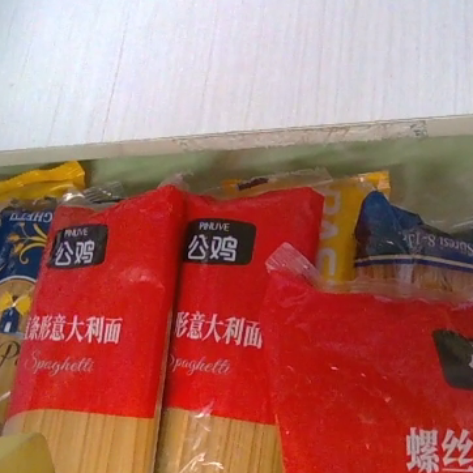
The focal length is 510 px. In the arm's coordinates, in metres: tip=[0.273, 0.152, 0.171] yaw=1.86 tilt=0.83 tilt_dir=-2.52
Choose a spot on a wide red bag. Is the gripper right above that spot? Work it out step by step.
Wide red bag: at (407, 399)
Going straight down, the gripper lands at: (364, 439)
Error right in the picture ≈ 0.014 m
Error up in the picture ≈ 0.012 m
Picture right, in the arm's axes = (cos(yaw), sin(yaw)) = (cos(1.86), sin(1.86)) = (-0.285, 0.958)
Picture up, in the arm's axes = (-sin(yaw), cos(yaw)) = (-0.958, -0.285)
Move = error right × picture right + error up × picture up = 0.014 × (-0.285, 0.958) + 0.012 × (-0.958, -0.285) = (-0.015, 0.010) m
Goal = tip + move = (0.273, 0.152) + (-0.015, 0.010) = (0.258, 0.162) m
Distance to move = √((-0.015)² + 0.010²) = 0.018 m
Lined up (within 0.02 m)? 0.018 < 0.02, so yes
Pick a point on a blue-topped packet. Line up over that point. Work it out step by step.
Blue-topped packet: at (404, 250)
Going straight down, the gripper lands at: (364, 439)
Error right in the picture ≈ 0.015 m
Error up in the picture ≈ 0.074 m
Picture right, in the arm's axes = (cos(yaw), sin(yaw)) = (cos(1.86), sin(1.86)) = (-0.285, 0.958)
Picture up, in the arm's axes = (-sin(yaw), cos(yaw)) = (-0.958, -0.285)
Move = error right × picture right + error up × picture up = 0.015 × (-0.285, 0.958) + 0.074 × (-0.958, -0.285) = (-0.075, -0.007) m
Goal = tip + move = (0.273, 0.152) + (-0.075, -0.007) = (0.198, 0.145) m
Distance to move = √((-0.075)² + (-0.007)²) = 0.075 m
Lined up to begin with (within 0.02 m)? 0.075 ≥ 0.02, so no
